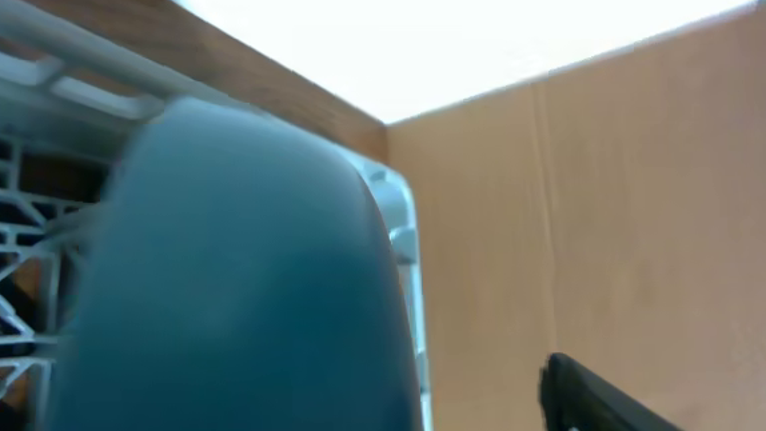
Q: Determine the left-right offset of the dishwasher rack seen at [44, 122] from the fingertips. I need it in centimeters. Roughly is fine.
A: left: 14 cm
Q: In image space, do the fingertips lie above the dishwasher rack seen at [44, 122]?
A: no
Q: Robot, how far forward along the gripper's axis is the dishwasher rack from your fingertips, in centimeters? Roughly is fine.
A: 11 cm
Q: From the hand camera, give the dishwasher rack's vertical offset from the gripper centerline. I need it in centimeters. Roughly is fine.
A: up: 4 cm
